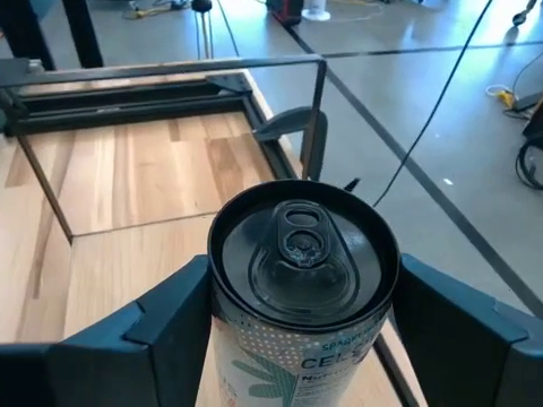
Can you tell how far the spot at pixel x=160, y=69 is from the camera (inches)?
9
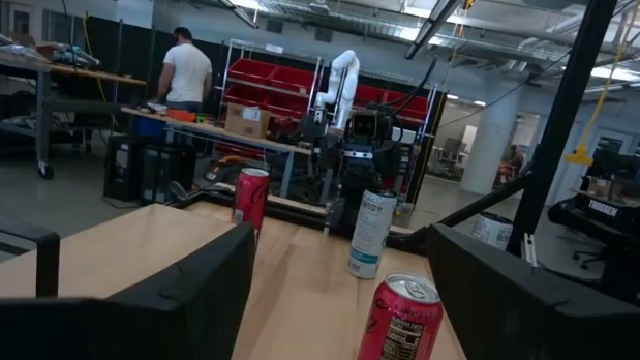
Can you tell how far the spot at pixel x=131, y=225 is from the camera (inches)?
19
